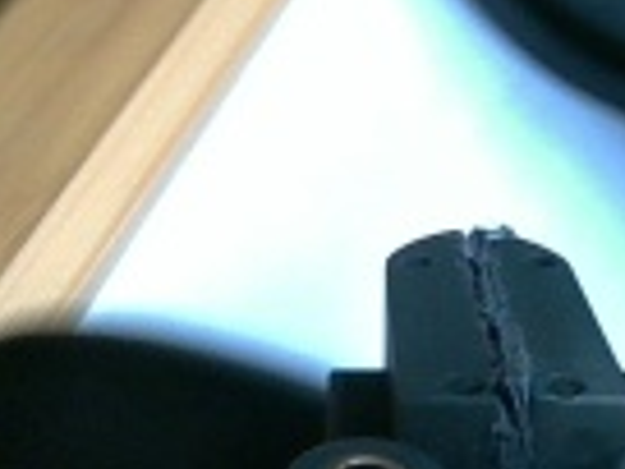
distance between the point at <319, 282> and the point at <66, 6> (centimeters): 11.9
distance camera to the point at <319, 282> (centimeters): 25.1
range the point at <351, 103> to the point at <590, 268> (centimeters): 8.1
the point at <351, 103> observed depth (centimeters): 27.9
measured depth of the point at <66, 6> (centimeters): 30.0
the point at <34, 158> distance from lens (centimeters): 27.1
